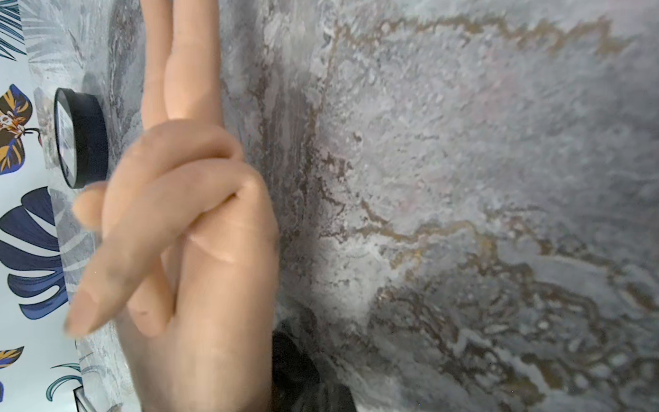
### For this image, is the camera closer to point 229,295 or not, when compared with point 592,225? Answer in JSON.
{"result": false}

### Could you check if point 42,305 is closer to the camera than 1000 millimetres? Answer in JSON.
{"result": true}

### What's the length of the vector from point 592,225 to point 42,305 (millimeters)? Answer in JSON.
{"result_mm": 742}

